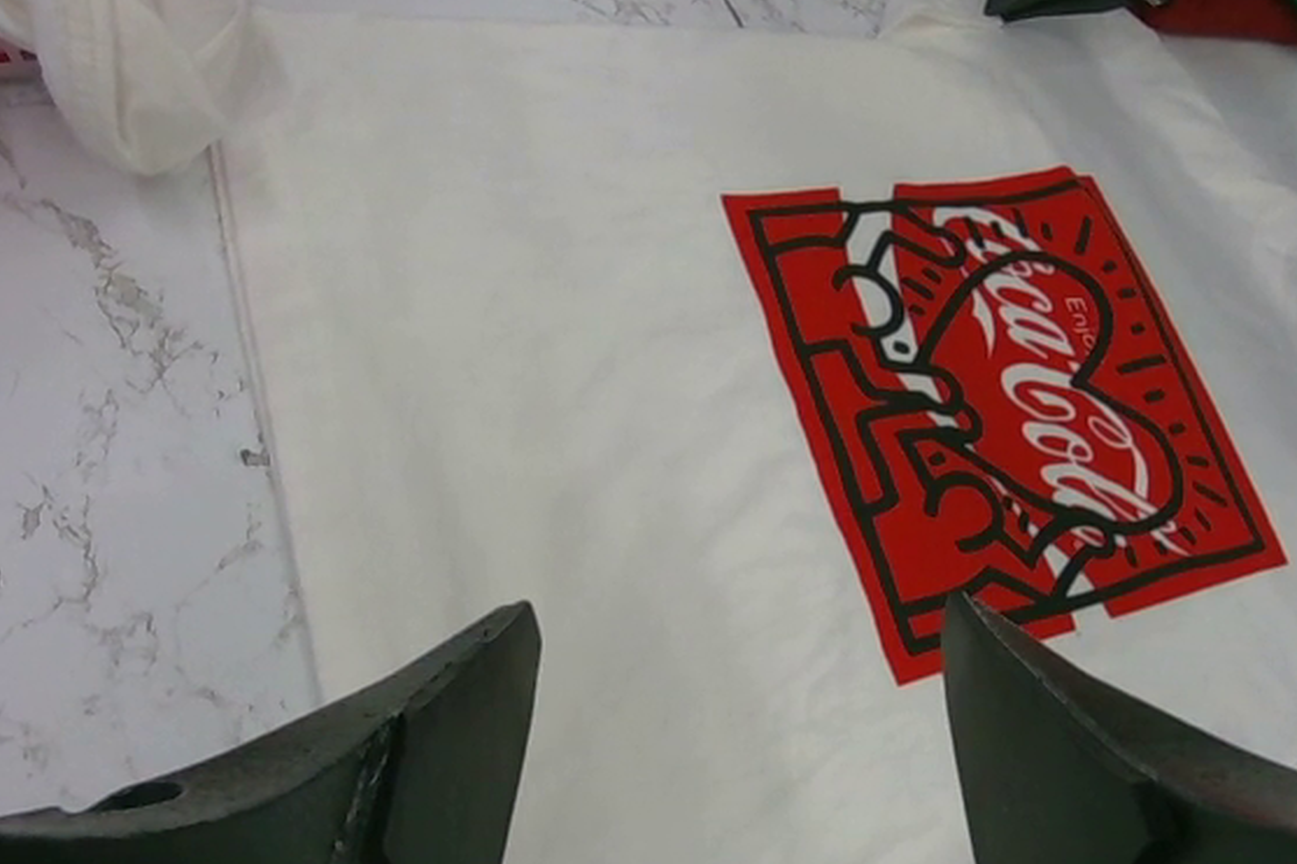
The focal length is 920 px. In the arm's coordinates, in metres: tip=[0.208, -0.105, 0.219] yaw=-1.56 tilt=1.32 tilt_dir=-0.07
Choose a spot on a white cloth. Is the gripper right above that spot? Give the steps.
White cloth: pixel (527, 392)
Spot straight below the gripper: (568, 788)
Error right in the image ≈ -0.029 m
Error up in the image ≈ 0.161 m
Image right, in the arm's axes = (cos(yaw), sin(yaw)) = (cos(-1.56), sin(-1.56)) = (0.011, -1.000)
Image up, in the arm's axes = (-sin(yaw), cos(yaw)) = (1.000, 0.011)
Move = error right × image right + error up × image up = -0.029 × (0.011, -1.000) + 0.161 × (1.000, 0.011) = (0.161, 0.031) m
Goal = tip + move = (0.208, -0.105) + (0.161, 0.031) = (0.369, -0.074) m
Length of the move = √(0.161² + 0.031²) = 0.164 m
Lined up (within 0.02 m)? 0.164 ≥ 0.02, so no
